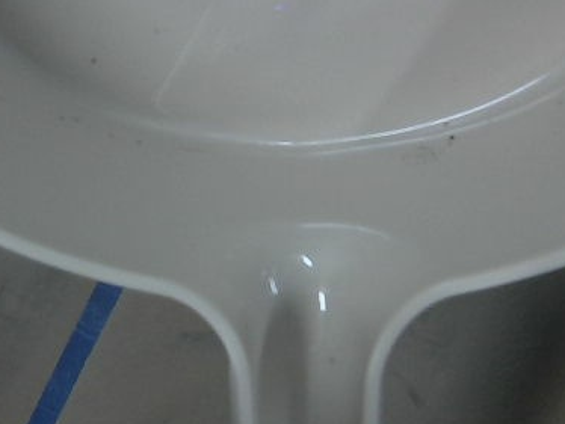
The z-distance from the camera to the white dustpan at (265, 21) is 6.7 inches.
Straight-line distance, point (369, 329) to the white dustpan at (265, 21): 3.1 inches.
Comparing point (369, 329) and point (541, 88), the smaller distance from the camera belongs to point (369, 329).
